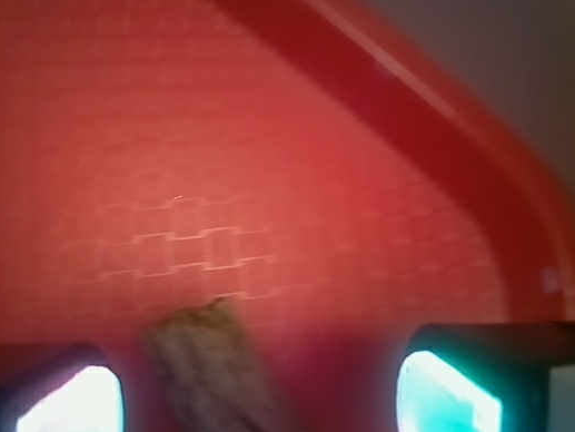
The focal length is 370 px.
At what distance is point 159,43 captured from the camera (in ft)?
0.326

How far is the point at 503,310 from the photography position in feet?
0.368

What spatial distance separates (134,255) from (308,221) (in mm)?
46

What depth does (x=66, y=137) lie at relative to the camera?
87 mm

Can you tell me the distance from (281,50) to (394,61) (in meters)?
0.032

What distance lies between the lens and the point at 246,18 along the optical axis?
106 mm

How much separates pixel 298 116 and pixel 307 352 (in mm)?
65

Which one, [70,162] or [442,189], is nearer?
[70,162]

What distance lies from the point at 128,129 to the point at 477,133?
0.094 meters

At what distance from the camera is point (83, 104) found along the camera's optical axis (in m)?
0.090

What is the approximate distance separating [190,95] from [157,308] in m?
0.058

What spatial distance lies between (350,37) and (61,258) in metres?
0.093

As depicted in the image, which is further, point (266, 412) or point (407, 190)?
point (407, 190)

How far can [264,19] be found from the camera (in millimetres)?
105

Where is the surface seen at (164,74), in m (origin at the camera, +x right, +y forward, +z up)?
(-0.034, 0.098, 0.039)

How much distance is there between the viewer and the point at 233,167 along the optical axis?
0.322ft

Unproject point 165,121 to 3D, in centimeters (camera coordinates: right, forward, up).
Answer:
(-3.2, 9.5, 2.5)

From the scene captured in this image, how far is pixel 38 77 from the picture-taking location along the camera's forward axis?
0.289 feet

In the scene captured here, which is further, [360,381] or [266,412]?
[360,381]

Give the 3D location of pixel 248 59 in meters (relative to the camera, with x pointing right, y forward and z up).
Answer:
(-0.011, 0.106, 0.045)

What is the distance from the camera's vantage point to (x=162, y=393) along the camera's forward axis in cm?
8.1
